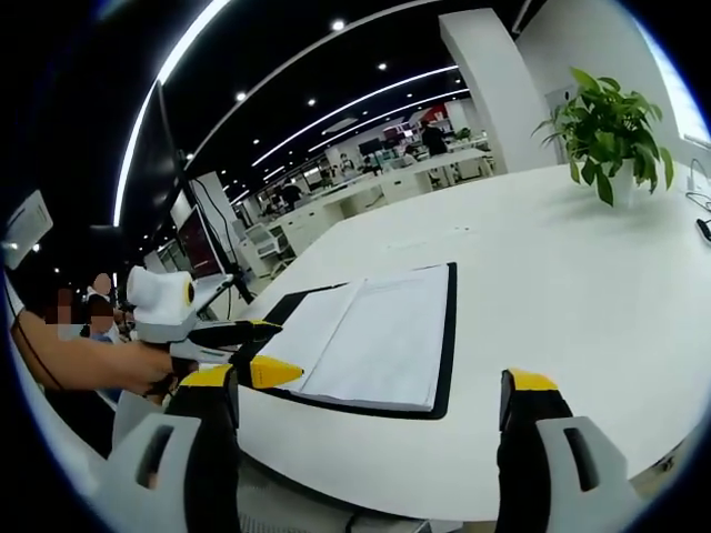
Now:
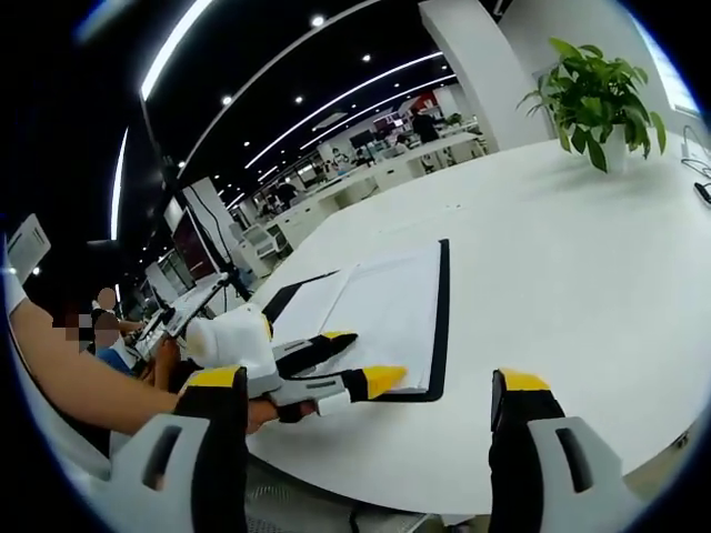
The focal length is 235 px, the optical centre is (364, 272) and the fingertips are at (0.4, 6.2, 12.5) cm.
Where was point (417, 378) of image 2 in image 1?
[423, 395]
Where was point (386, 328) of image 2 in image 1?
[393, 346]
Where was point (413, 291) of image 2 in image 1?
[421, 312]
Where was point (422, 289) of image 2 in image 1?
[430, 311]
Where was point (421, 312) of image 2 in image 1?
[428, 333]
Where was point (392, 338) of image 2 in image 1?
[400, 356]
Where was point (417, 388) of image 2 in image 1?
[422, 405]
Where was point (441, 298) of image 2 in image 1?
[448, 320]
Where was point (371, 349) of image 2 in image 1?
[379, 365]
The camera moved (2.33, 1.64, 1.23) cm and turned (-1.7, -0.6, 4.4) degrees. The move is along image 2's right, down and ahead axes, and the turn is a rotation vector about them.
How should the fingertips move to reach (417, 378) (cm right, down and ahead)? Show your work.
In image 1: (423, 395)
Lens distortion: too large to triangulate
Estimated depth ≈ 21.3 cm
Right of the camera ≈ 5.2 cm
Down from the camera ≈ 10.6 cm
From the fingertips = (right, down, depth) - fingertips = (5.2, 10.6, 21.3) - (0.4, 6.2, 12.5) = (4.8, 4.4, 8.8) cm
Between the fingers? no
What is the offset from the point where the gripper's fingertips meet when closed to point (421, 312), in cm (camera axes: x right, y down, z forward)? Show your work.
In image 1: (428, 333)
Lens distortion: too large to triangulate
Estimated depth ≈ 29.1 cm
Right of the camera ≈ 7.3 cm
Down from the camera ≈ 5.2 cm
From the fingertips = (right, down, depth) - fingertips = (7.3, 5.2, 29.1) - (0.4, 6.2, 12.5) = (6.9, -1.0, 16.6) cm
Between the fingers? no
